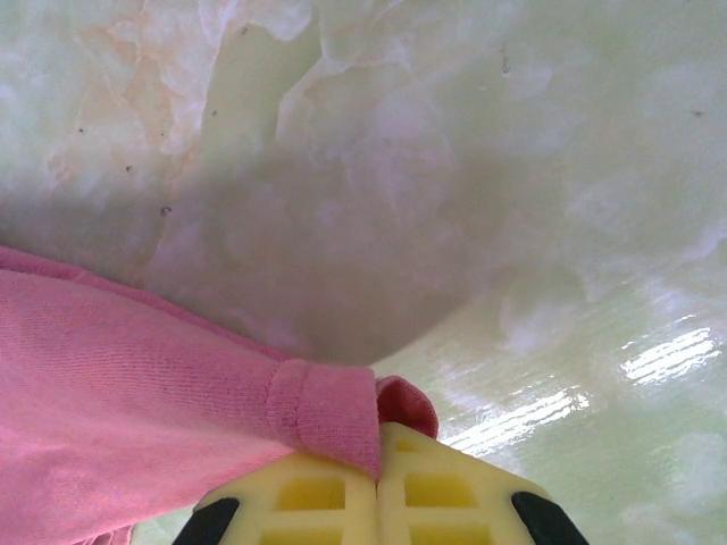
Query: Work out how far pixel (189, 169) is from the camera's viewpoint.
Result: roughly 141 mm
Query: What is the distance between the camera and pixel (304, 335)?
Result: roughly 142 mm
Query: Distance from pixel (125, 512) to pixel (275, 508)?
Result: roughly 137 mm
